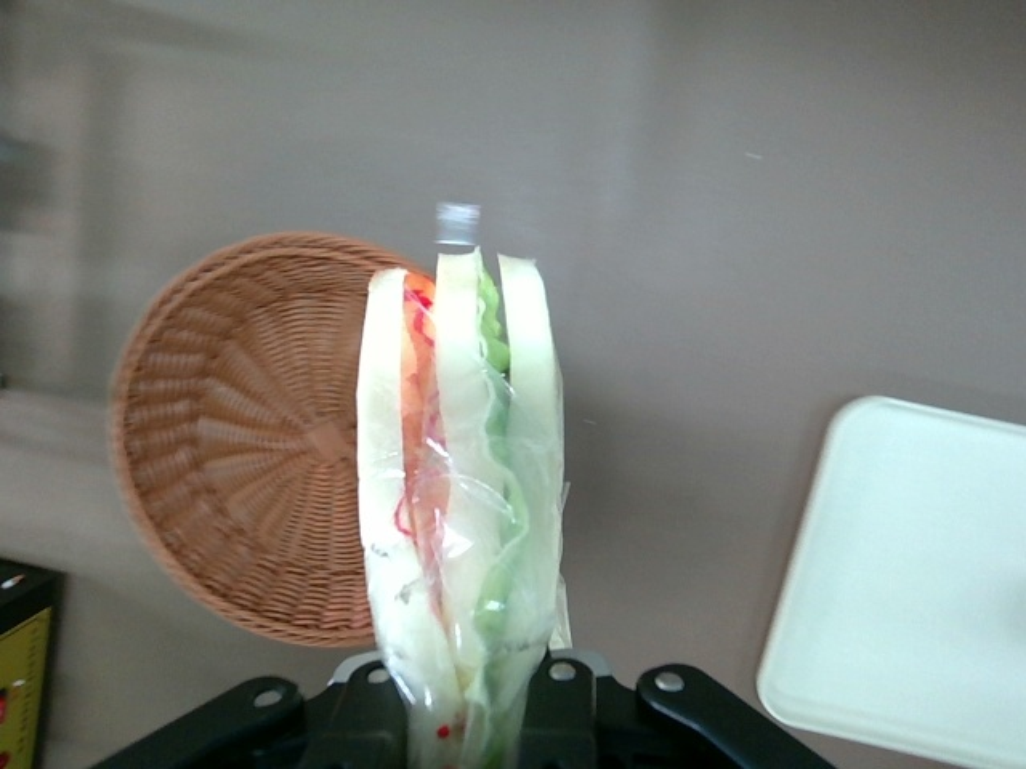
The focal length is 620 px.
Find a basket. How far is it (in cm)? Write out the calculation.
Location: (233, 433)
Edges: (230, 619), (278, 234)
Apparent size = sqrt((278 - 230)^2 + (619 - 234)^2) = 388 px
Real size ≈ 27.7 cm
Distance = focal length * real size / apparent size = 620 * 27.7 / 388 = 44.3 cm
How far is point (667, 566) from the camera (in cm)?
48.5
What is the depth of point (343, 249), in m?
0.407
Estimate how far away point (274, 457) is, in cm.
47.7
